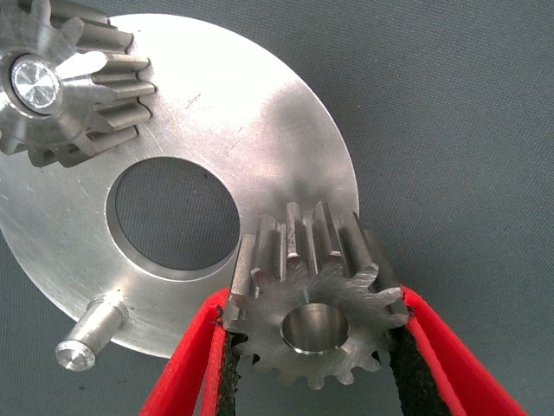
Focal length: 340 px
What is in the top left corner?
A metal gear on a pin
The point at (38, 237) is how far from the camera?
About 12.5 centimeters.
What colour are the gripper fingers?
Red and black
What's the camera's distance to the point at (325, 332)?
The camera is 8.1 centimeters from the point at (325, 332).
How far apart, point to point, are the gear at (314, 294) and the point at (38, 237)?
That's roughly 11.2 centimeters.
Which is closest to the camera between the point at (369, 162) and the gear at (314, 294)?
The gear at (314, 294).
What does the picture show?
A gripper with red fingers holds a metal gear over a round metal plate that has a large central hole, another gear mounted on it and an empty pin, all on a dark grey surface.
